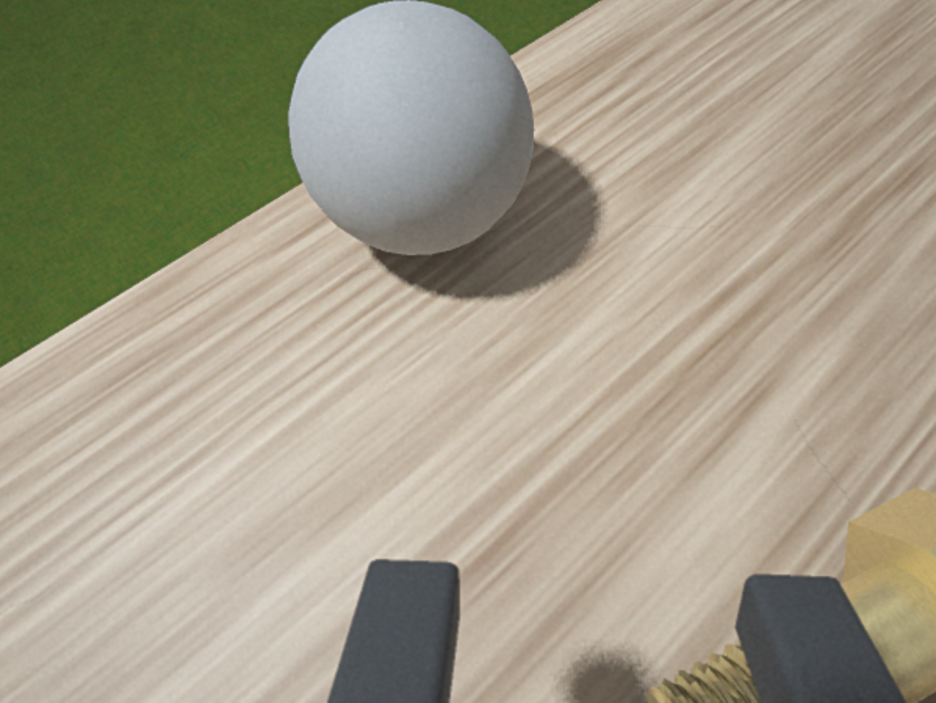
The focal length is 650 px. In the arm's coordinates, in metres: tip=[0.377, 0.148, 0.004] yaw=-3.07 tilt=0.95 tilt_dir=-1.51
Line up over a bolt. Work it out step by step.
Bolt: pixel (902, 605)
Where the gripper would land, going straight down: (565, 636)
Offset right in the image ≈ 0.052 m
Offset up in the image ≈ 0.004 m
Image right, in the arm's axes = (cos(yaw), sin(yaw)) = (cos(-3.07), sin(-3.07)) = (-0.997, -0.072)
Image up, in the arm's axes = (-sin(yaw), cos(yaw)) = (0.072, -0.997)
Move = offset right · image right + offset up · image up = 0.052 · (-0.997, -0.072) + 0.004 · (0.072, -0.997) = (-0.052, -0.008) m
New position = tip + move = (0.377, 0.148) + (-0.052, -0.008) = (0.325, 0.140) m
Length of the move = √((-0.052)² + (-0.008)²) = 0.053 m
Lined up already (within 0.02 m)? 0.053 ≥ 0.02, so no
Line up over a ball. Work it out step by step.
Ball: pixel (410, 127)
Where the gripper would land, going straight down: (565, 636)
Offset right in the image ≈ -0.033 m
Offset up in the image ≈ 0.085 m
Image right, in the arm's axes = (cos(yaw), sin(yaw)) = (cos(-3.07), sin(-3.07)) = (-0.997, -0.072)
Image up, in the arm's axes = (-sin(yaw), cos(yaw)) = (0.072, -0.997)
Move = offset right · image right + offset up · image up = -0.033 · (-0.997, -0.072) + 0.085 · (0.072, -0.997) = (0.039, -0.082) m
New position = tip + move = (0.377, 0.148) + (0.039, -0.082) = (0.416, 0.066) m
Length of the move = √(0.039² + (-0.082)²) = 0.091 m
Lined up already (within 0.02 m)? 0.091 ≥ 0.02, so no
